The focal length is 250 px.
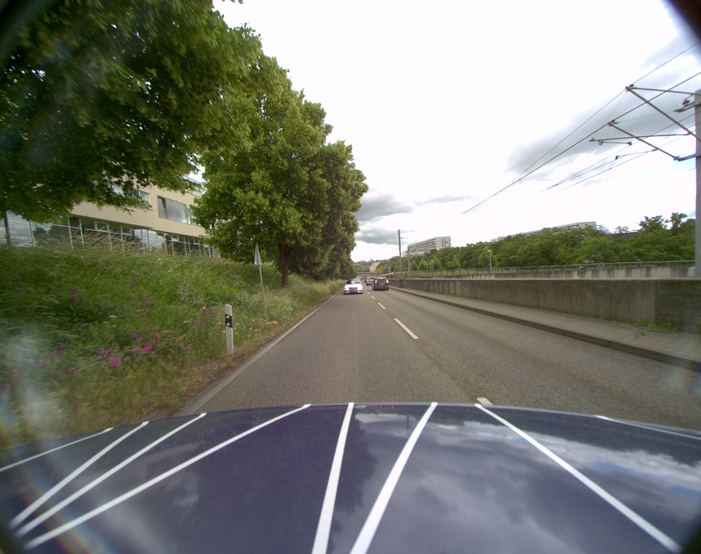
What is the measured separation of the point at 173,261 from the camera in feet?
30.0

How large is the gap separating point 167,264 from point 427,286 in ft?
57.5

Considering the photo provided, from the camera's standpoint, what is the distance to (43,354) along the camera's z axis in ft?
11.7

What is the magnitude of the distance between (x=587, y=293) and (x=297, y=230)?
1109 centimetres

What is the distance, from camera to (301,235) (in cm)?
1334

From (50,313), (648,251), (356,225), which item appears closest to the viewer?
(50,313)

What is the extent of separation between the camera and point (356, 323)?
9.19m

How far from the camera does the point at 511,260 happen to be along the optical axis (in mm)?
69065

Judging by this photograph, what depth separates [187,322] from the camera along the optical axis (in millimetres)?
6076

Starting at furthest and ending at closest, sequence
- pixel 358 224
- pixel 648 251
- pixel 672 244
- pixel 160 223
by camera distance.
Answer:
pixel 648 251
pixel 672 244
pixel 160 223
pixel 358 224

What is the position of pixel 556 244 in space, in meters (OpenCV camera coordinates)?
(49.63, -8.42, 59.69)

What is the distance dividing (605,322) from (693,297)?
178cm

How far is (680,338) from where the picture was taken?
4921mm

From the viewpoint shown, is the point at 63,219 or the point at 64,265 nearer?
the point at 63,219

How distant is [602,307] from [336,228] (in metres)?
11.6

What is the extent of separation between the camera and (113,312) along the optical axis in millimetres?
4753

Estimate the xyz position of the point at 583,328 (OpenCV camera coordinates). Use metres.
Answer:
(5.95, 1.25, 6.33)

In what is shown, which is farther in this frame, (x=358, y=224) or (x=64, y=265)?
(x=358, y=224)

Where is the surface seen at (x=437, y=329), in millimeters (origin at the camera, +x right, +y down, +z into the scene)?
(2727, 1556, 7793)

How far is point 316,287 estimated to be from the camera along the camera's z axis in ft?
78.7

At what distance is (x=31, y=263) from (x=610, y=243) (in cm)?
6636

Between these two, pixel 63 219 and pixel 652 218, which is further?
pixel 652 218

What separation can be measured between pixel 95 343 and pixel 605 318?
10820 millimetres
